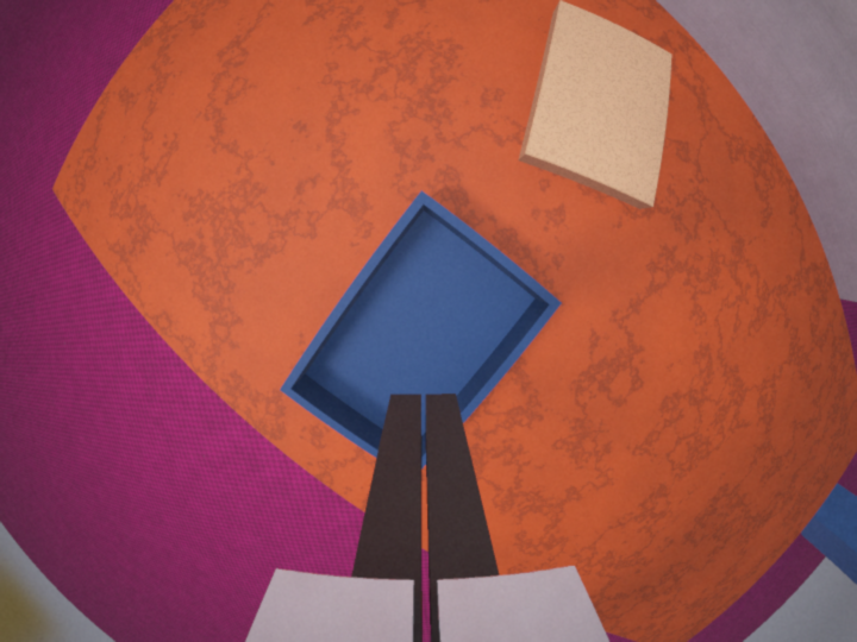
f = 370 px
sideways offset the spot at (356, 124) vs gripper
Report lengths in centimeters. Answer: left 4.9 centimeters
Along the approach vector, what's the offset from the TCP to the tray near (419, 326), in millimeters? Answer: 141 millimeters
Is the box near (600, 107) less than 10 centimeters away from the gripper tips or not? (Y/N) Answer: N
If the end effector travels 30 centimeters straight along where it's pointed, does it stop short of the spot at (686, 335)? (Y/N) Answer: N
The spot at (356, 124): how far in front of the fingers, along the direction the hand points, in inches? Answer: 5.6 inches
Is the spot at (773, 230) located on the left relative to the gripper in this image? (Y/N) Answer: N
